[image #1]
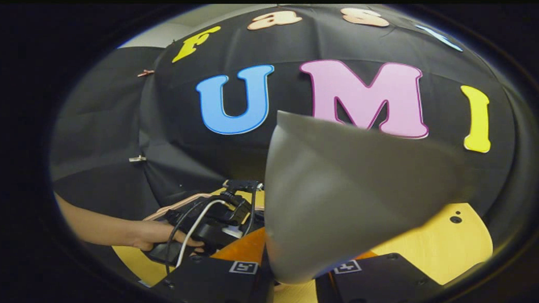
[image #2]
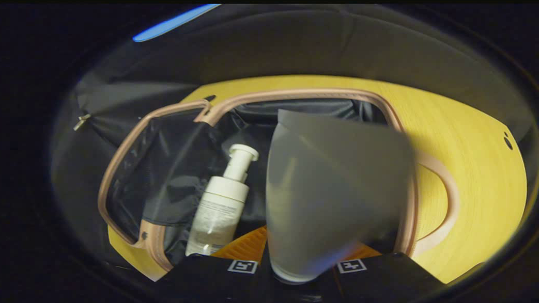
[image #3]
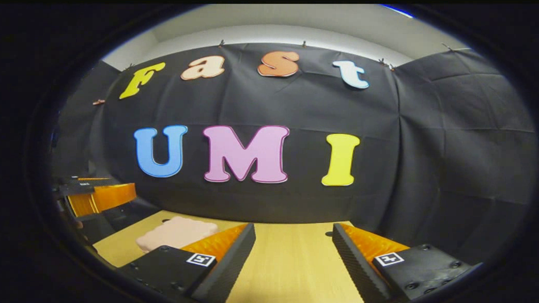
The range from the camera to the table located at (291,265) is 387 mm.
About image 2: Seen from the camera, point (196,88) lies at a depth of 532 mm.
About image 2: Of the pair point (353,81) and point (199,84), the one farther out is point (199,84).
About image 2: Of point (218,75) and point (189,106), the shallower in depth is point (189,106).
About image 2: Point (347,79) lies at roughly 310 mm from the camera.
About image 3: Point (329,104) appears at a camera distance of 625 mm.
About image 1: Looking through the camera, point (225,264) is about 60 mm away.
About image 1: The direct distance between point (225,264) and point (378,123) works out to 473 mm.
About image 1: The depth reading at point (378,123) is 357 mm.
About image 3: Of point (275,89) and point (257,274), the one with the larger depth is point (275,89).
